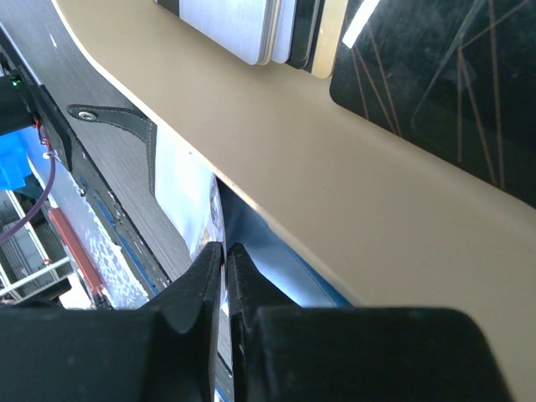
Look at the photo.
Estimate the camera's range to the black card located at (462, 73).
[a] 34 mm [b] 59 mm
[b] 59 mm
How far apart sideways are the gripper tips and the black card located at (462, 73), and in what direction?
[a] left by 41 mm [b] right by 41 mm
[b] right by 41 mm
